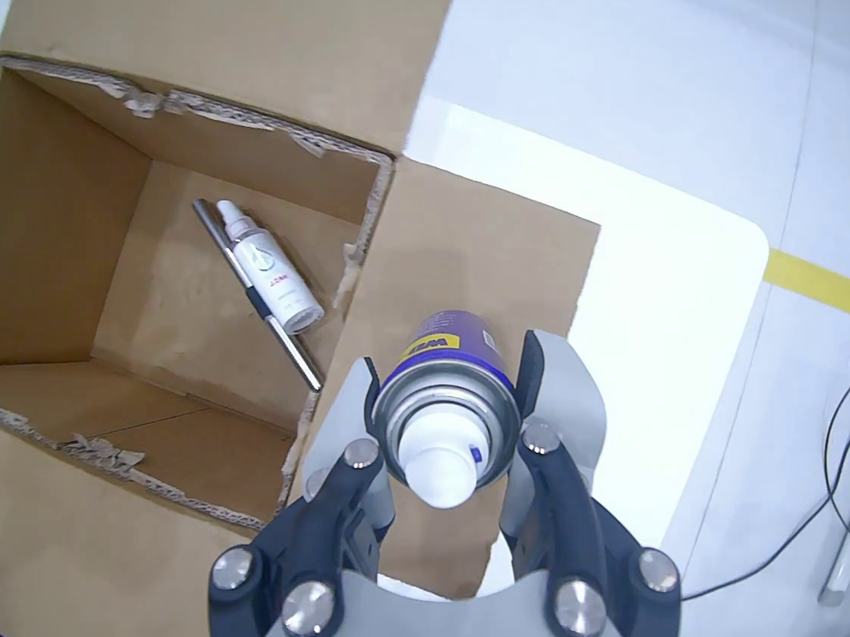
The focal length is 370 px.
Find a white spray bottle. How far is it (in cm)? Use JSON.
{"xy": [276, 279], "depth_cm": 32.2}
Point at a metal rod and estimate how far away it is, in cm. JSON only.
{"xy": [293, 345], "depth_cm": 34.7}
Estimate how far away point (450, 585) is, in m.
0.20
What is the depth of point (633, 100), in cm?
105.1
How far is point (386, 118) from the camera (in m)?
0.21
